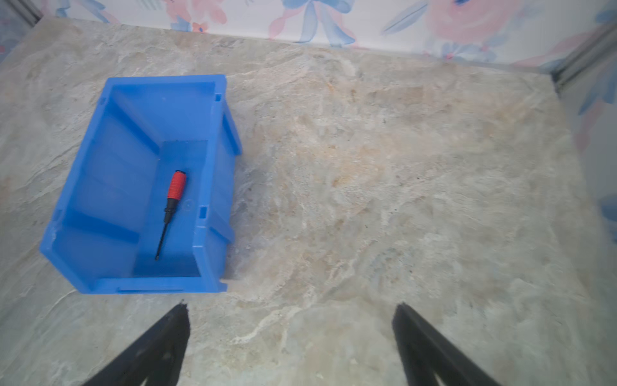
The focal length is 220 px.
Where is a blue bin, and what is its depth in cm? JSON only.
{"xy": [161, 127], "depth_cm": 34.1}
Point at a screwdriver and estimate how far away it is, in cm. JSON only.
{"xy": [178, 180], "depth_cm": 32.7}
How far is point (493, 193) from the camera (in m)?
0.33
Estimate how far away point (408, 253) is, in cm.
30.3
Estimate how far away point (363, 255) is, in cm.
30.2
